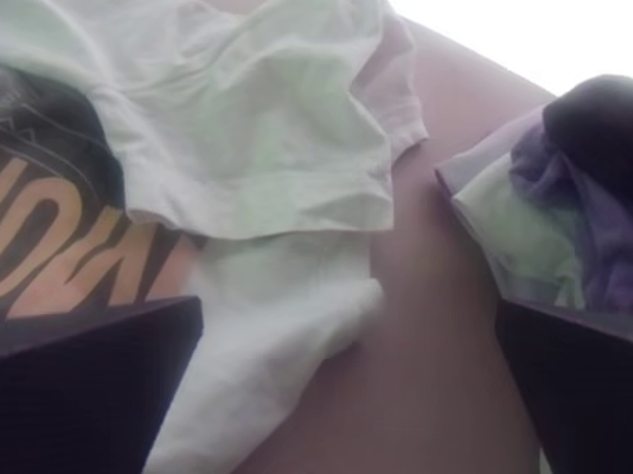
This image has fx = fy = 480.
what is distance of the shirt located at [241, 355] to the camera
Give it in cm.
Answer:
Its depth is about 20 cm.
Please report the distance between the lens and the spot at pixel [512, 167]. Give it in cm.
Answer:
It's 25 cm away.
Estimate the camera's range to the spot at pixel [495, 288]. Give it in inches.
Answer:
Maybe 12 in.
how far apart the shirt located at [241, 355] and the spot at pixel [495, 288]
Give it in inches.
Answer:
7 in
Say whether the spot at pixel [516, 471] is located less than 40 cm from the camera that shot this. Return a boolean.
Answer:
true
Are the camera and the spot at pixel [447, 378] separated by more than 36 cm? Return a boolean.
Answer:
false
